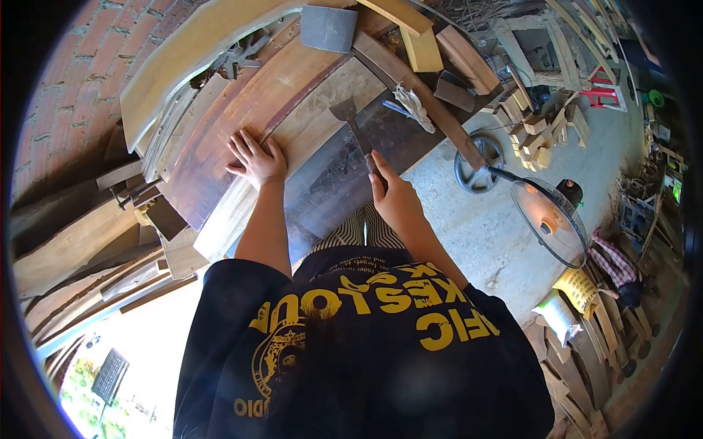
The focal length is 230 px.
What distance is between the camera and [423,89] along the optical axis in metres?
0.412

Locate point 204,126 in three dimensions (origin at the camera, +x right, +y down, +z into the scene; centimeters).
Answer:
(-35.9, -22.6, 42.0)

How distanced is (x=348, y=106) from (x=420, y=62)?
185 mm

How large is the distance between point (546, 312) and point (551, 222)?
7.892ft

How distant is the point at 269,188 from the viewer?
1.447 ft

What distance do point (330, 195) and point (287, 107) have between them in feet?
0.743

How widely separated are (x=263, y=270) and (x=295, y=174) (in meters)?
0.292

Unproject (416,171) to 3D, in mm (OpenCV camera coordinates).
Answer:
(375, -289, 1287)

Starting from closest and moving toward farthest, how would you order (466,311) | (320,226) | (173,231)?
(466,311), (320,226), (173,231)

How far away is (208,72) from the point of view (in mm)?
371

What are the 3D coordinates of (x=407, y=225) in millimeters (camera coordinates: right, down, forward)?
(88, 9, 361)

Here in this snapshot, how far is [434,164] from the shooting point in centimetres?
128.1

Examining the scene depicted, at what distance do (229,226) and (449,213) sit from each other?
4.351ft

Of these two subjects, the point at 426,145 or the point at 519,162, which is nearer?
the point at 426,145

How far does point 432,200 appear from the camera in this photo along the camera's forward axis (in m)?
1.370

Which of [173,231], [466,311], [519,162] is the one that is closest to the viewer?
[466,311]

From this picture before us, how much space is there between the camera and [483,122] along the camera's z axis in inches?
45.75

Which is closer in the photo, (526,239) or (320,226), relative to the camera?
(320,226)

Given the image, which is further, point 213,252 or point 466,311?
point 213,252

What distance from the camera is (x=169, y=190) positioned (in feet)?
1.552

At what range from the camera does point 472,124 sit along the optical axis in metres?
1.155

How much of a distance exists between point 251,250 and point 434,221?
4.363 ft

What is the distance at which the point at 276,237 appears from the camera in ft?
1.152
